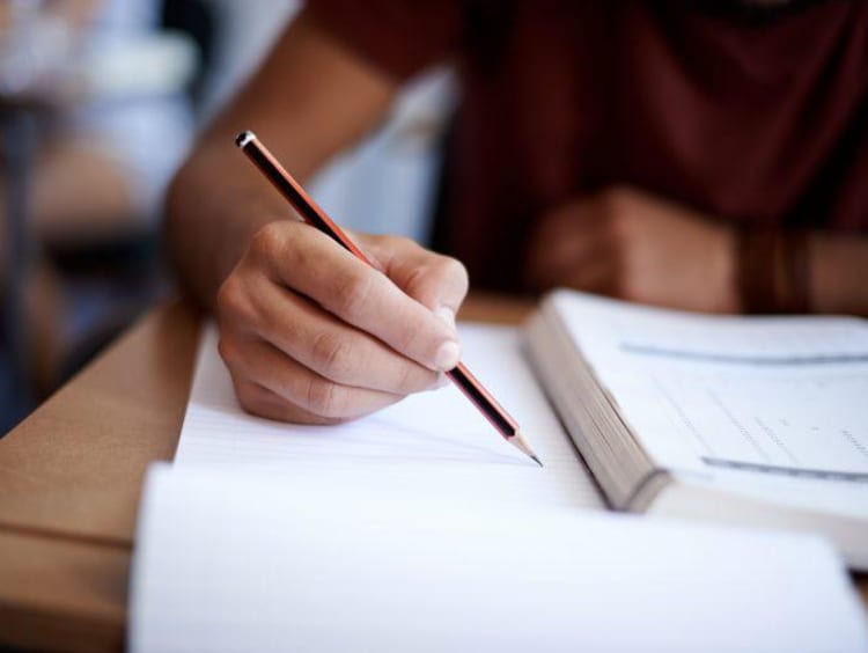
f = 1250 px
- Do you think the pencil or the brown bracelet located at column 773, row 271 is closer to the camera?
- The pencil.
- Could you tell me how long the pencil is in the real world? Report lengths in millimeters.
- 165 millimetres.
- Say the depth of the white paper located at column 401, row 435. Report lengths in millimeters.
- 475 millimetres.
